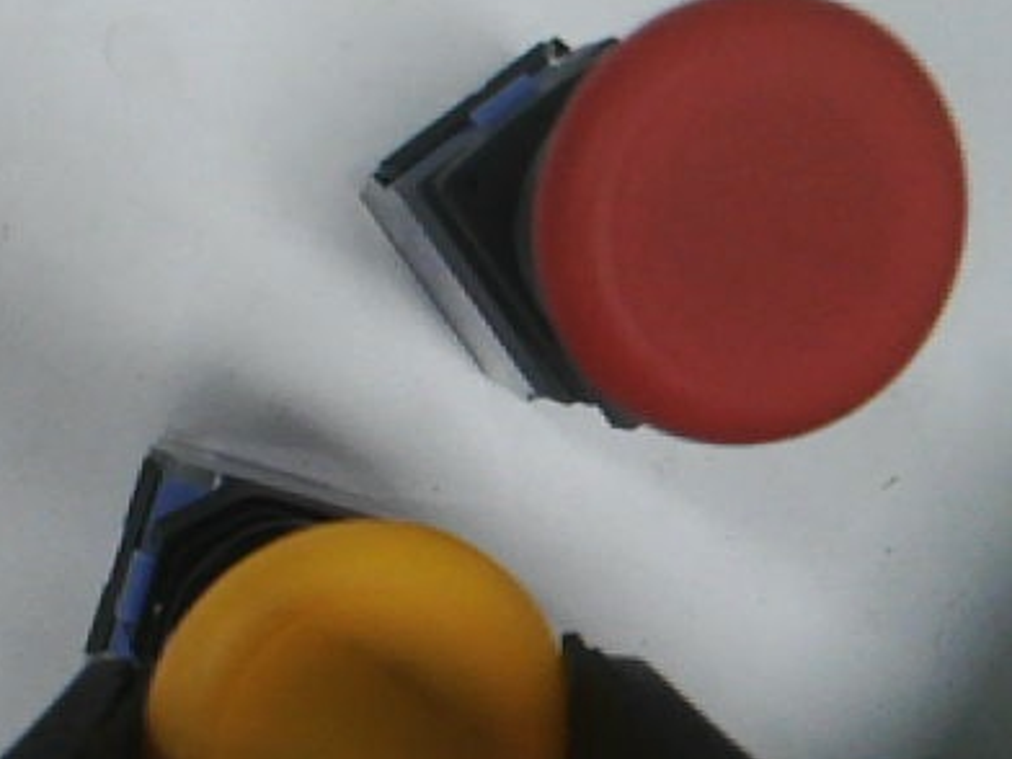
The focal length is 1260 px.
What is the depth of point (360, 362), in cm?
17.9
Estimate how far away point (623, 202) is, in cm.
10.4
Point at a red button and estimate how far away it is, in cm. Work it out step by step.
Position in the image: (752, 200)
Opposite edges: (533, 215), (964, 215)
Apparent size = 964 - 533 = 431 px
Physical size ≈ 3.8 cm
Distance = focal length · physical size / apparent size = 1260 · 3.8 / 431 = 11.1 cm
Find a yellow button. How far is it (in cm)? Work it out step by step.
Position in the image: (357, 703)
Opposite edges: (148, 734), (564, 734)
Apparent size = 564 - 148 = 416 px
Physical size ≈ 3.7 cm
Distance = focal length · physical size / apparent size = 1260 · 3.7 / 416 = 11.2 cm
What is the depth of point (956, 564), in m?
0.202
